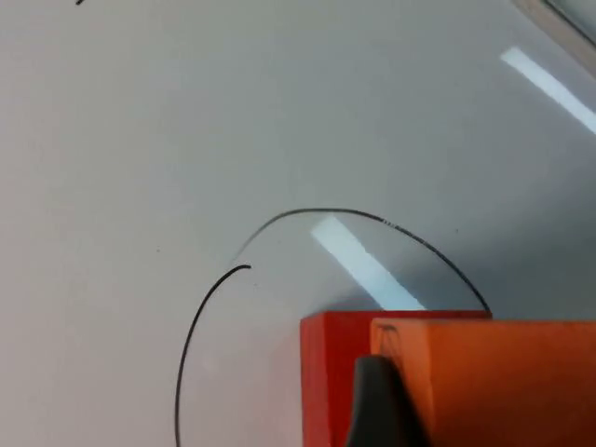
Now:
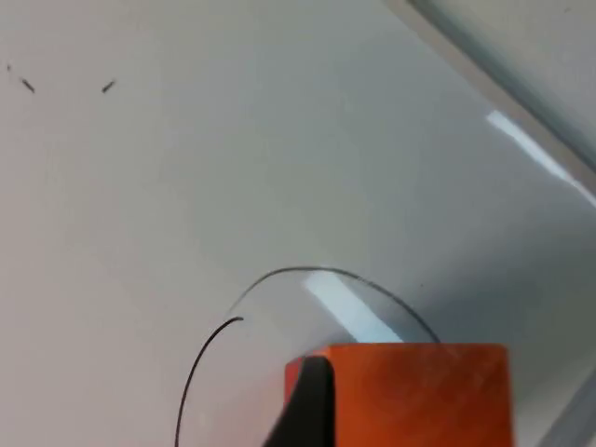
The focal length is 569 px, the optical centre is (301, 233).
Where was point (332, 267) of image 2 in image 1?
[353, 209]
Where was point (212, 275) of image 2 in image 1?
[216, 216]
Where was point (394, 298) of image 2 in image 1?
[426, 245]
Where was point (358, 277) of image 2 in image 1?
[382, 221]
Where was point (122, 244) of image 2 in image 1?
[111, 179]
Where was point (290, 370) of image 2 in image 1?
[306, 327]
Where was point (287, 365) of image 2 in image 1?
[302, 321]
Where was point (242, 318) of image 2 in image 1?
[250, 266]
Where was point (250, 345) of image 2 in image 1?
[258, 296]
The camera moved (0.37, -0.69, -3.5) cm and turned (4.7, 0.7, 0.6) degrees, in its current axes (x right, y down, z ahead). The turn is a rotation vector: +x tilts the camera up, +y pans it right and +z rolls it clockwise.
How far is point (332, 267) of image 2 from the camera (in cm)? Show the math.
Same point in image 1: (353, 209)
Lens distortion: small
Without the rotation = (353, 209) rotated by (-4.7, -0.7, -0.6) degrees = (346, 255)
Parallax in x = 346 − 332 = 14 px
Pixels from centre = 346 − 301 = 45 px
Depth = (focal length × move right − pixels from centre × move ahead) / parallax = (569 × 0.37 − 45 × (-3.5)) / 14 = (210.53 − (-157.5)) / 14 = 368.03 / 14 = 26.3 cm
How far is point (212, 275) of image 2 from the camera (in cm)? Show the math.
Same point in image 1: (216, 216)
Lens distortion: small
Without the rotation = (216, 216) rotated by (-4.7, -0.7, -0.6) degrees = (209, 264)
Parallax in y = 264 − 275 = -11 px
Pixels from centre = 264 − 233 = 31 px
Depth = (focal length × move down − pixels from centre × move ahead) / parallax = (569 × (-0.69) − 31 × (-3.5)) / (-11) = (-392.61 − (-108.5)) / (-11) = -284.11 / (-11) = 25.8 cm
